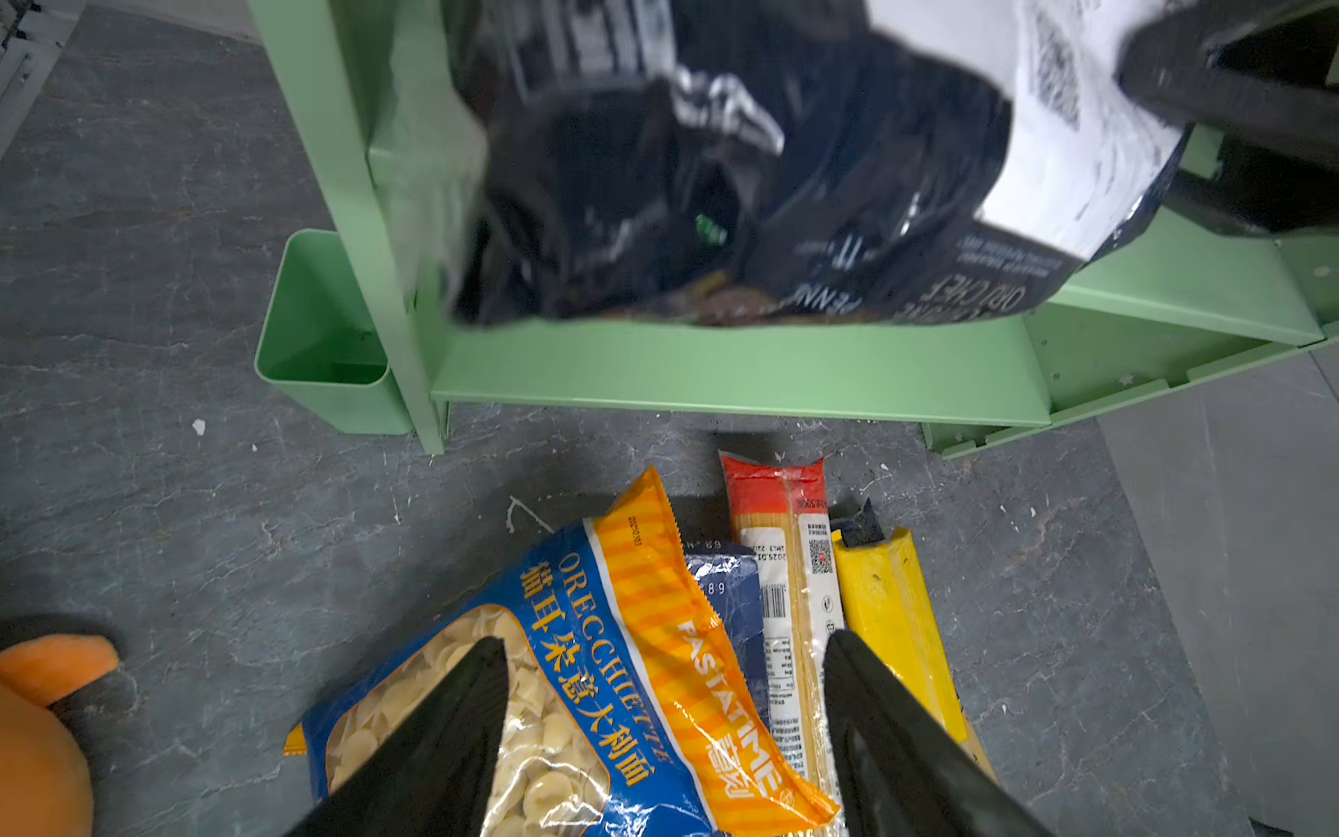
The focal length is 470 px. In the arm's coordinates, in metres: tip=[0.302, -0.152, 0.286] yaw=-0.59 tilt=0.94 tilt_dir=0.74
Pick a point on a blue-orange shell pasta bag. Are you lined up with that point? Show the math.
Blue-orange shell pasta bag: at (579, 689)
Where the gripper would land, going straight down: (562, 647)
Error right in the image ≈ 0.010 m
Error up in the image ≈ -0.017 m
Image right, in the arm's axes = (cos(yaw), sin(yaw)) = (cos(-0.59), sin(-0.59)) = (0.831, -0.556)
Image up, in the arm's axes = (-sin(yaw), cos(yaw)) = (0.556, 0.831)
Move = error right × image right + error up × image up = 0.010 × (0.831, -0.556) + (-0.017) × (0.556, 0.831) = (-0.001, -0.020) m
Goal = tip + move = (0.302, -0.152) + (-0.001, -0.020) = (0.301, -0.172) m
Distance to move = √((-0.001)² + (-0.020)²) = 0.02002 m
Lined up (within 0.02 m)? 0.02002 ≥ 0.02, so no
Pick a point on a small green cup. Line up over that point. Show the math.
Small green cup: at (326, 340)
Where the gripper would land, going straight down: (562, 647)
Error right in the image ≈ -0.161 m
Error up in the image ≈ 0.171 m
Image right, in the arm's axes = (cos(yaw), sin(yaw)) = (cos(-0.59), sin(-0.59)) = (0.831, -0.556)
Image up, in the arm's axes = (-sin(yaw), cos(yaw)) = (0.556, 0.831)
Move = error right × image right + error up × image up = -0.161 × (0.831, -0.556) + 0.171 × (0.556, 0.831) = (-0.039, 0.232) m
Goal = tip + move = (0.302, -0.152) + (-0.039, 0.232) = (0.263, 0.080) m
Distance to move = √((-0.039)² + 0.232²) = 0.235 m
Lined up already (within 0.02 m)? 0.235 ≥ 0.02, so no
